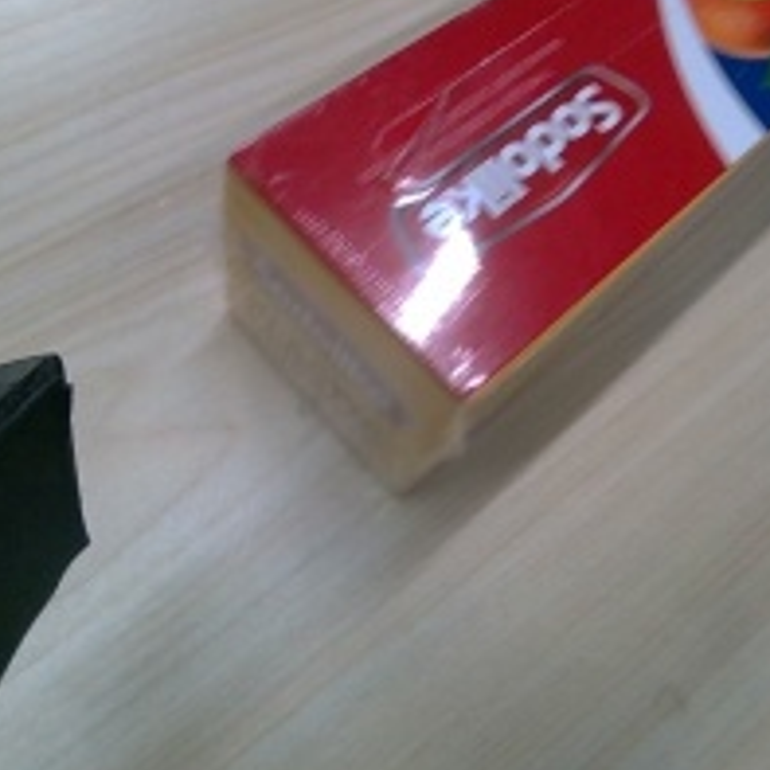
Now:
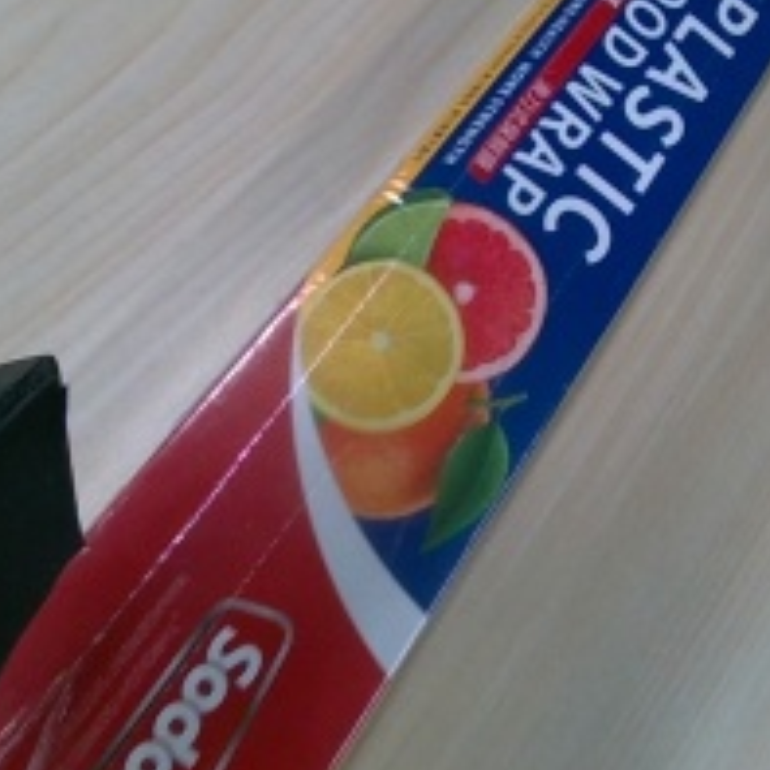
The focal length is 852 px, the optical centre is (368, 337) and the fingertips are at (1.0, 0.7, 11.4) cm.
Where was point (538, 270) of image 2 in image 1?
out of view
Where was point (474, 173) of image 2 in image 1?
out of view
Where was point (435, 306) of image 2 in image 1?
out of view
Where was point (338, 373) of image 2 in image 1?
out of view
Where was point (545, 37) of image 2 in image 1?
out of view
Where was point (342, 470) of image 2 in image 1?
[696, 10]
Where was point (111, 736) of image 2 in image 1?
[488, 131]
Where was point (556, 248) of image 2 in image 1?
out of view
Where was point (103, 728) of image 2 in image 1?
[482, 124]
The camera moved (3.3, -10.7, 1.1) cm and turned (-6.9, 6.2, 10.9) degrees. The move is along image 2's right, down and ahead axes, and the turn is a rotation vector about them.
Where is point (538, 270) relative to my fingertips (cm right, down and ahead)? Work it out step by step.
Match in image 1: out of view, so can't triangulate
Estimated depth ~ 15.5 cm
Right of the camera = (x - centre x) * depth / focal length = (538 - 368) * 15.5 / 852 = 3.1 cm
Down from the camera = (y - centre y) * depth / focal length = (270 - 337) * 15.5 / 852 = -1.2 cm
From the fingertips = (right, down, depth) - fingertips = (3.1, -1.2, 15.5) - (1.0, 0.7, 11.4) = (2.1, -1.9, 4.1) cm
Would the fingertips close on that exact spot? no
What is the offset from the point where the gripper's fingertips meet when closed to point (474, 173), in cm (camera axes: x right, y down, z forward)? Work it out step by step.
Match in image 1: out of view, so can't triangulate
Estimated depth ~ 15.8 cm
Right of the camera = (x - centre x) * depth / focal length = (474 - 368) * 15.8 / 852 = 2.0 cm
Down from the camera = (y - centre y) * depth / focal length = (173 - 337) * 15.8 / 852 = -3.0 cm
From the fingertips = (right, down, depth) - fingertips = (2.0, -3.0, 15.8) - (1.0, 0.7, 11.4) = (1.0, -3.7, 4.4) cm
Would the fingertips close on that exact spot? no
